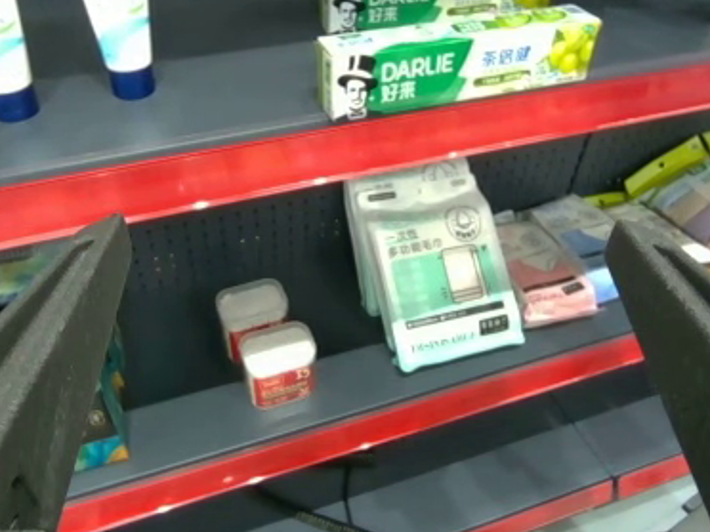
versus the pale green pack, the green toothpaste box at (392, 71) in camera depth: closer
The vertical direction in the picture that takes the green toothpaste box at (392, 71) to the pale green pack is down.
